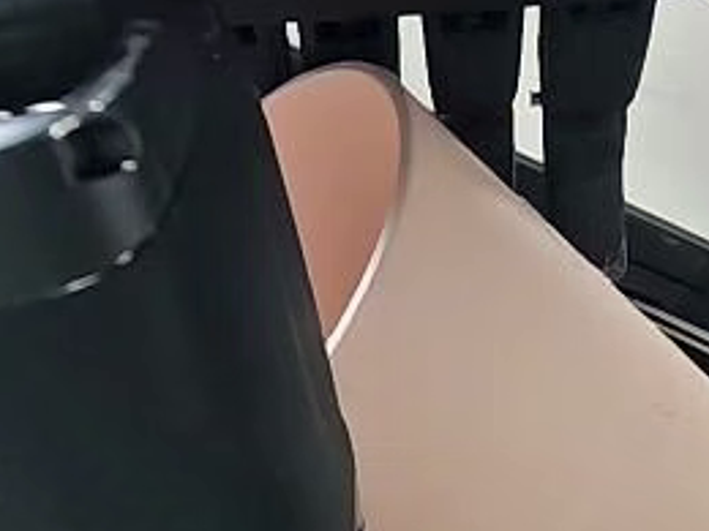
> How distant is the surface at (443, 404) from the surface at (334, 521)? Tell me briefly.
The distance separating the surface at (334, 521) and the surface at (443, 404) is roughly 1.4 in.
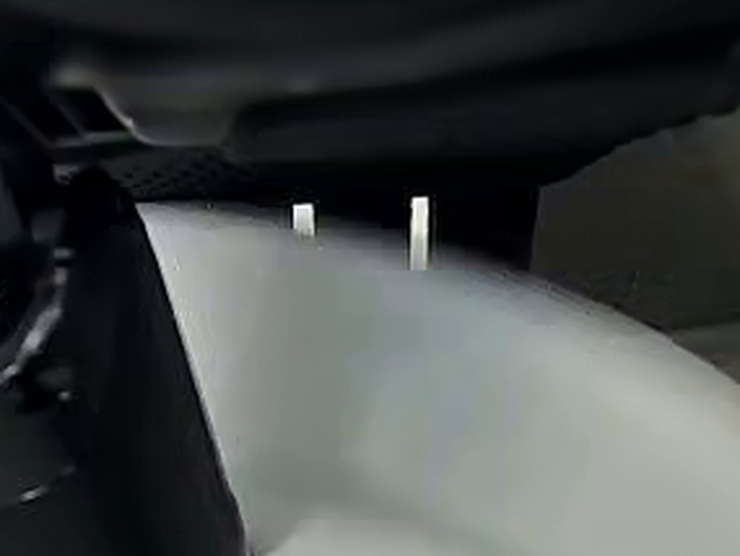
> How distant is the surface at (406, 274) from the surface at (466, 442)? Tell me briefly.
The distance separating the surface at (466, 442) and the surface at (406, 274) is roughly 1.0 in.
